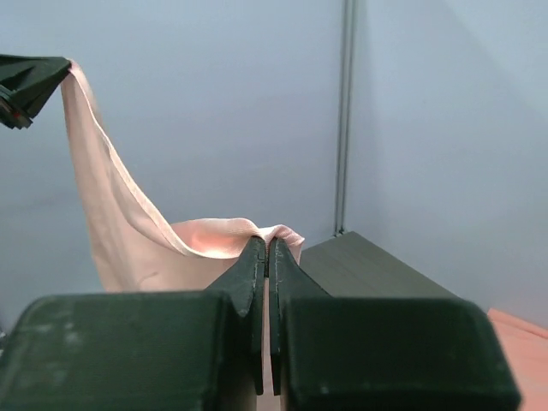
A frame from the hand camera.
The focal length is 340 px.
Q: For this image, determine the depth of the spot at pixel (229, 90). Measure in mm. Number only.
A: 838
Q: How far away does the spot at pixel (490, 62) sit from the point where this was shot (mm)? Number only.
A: 653
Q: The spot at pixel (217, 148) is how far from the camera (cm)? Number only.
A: 88.2
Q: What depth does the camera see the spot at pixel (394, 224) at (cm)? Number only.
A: 100.2
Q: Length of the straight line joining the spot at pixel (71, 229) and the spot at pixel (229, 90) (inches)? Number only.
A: 19.8
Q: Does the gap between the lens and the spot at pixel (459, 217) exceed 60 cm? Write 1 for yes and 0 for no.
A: 1
